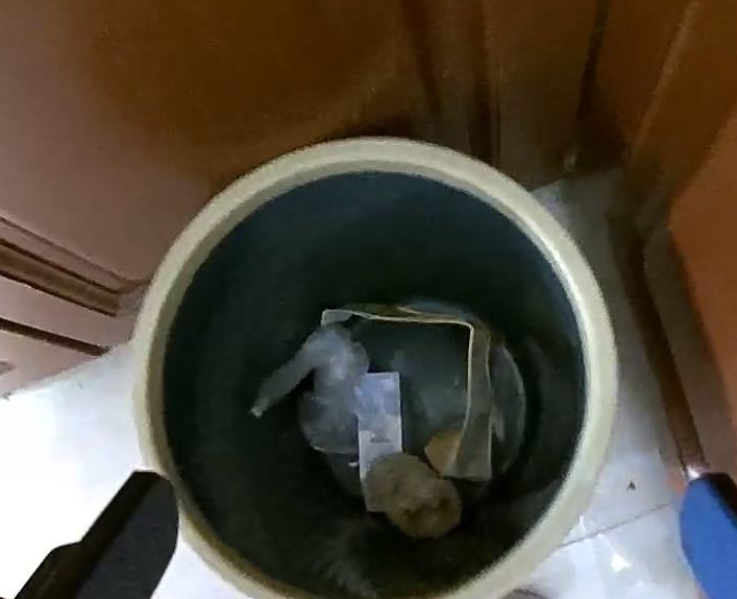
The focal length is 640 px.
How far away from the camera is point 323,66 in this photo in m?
0.259

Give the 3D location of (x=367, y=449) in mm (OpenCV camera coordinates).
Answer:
(-2, 108, 455)

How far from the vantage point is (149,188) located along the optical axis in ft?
1.014

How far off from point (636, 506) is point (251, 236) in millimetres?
328

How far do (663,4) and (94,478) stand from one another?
1.898 ft

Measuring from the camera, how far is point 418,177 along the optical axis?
29.5 cm

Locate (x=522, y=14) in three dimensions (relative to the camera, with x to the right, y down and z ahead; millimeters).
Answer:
(64, -123, 250)

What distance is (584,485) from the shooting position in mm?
256

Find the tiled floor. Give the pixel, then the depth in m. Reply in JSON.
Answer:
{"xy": [10, 446], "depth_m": 0.577}

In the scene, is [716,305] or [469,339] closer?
[716,305]

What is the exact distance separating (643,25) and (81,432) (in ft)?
1.857

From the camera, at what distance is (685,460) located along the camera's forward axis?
1.118ft

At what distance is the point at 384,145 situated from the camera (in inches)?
11.38

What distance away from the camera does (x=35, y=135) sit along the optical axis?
0.235m

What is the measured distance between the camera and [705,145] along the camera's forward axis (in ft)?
0.670

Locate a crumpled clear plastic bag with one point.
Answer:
(339, 404)

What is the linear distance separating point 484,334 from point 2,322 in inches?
12.69

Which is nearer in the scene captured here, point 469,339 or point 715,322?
point 715,322

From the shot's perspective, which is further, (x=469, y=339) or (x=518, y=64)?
(x=469, y=339)
